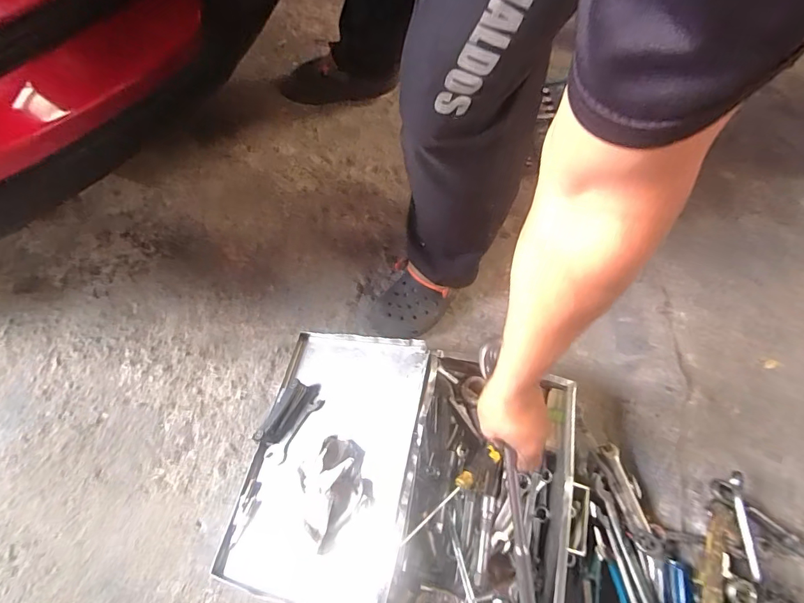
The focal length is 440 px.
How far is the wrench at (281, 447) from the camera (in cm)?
72.4
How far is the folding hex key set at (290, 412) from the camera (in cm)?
72.7
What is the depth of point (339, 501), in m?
0.603
